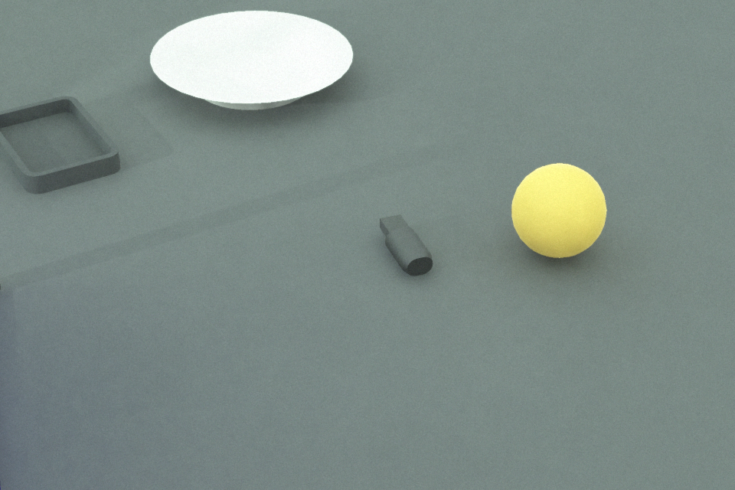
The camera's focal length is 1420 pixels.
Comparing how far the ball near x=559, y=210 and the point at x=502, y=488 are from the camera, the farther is the ball near x=559, y=210.
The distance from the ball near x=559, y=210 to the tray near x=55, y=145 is 339 millimeters.
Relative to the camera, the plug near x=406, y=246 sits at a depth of 816 millimeters.
